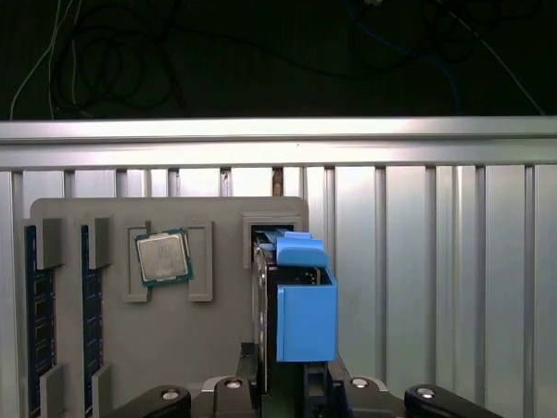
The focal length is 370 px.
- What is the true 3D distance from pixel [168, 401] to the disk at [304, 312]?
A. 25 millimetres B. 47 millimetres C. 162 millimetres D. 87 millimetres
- B
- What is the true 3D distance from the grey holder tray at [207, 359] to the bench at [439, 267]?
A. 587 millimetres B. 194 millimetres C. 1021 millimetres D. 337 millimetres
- B
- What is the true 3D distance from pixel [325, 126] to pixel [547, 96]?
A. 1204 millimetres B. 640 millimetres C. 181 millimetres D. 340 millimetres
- A
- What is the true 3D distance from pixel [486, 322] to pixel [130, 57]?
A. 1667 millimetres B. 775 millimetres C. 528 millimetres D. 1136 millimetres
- D
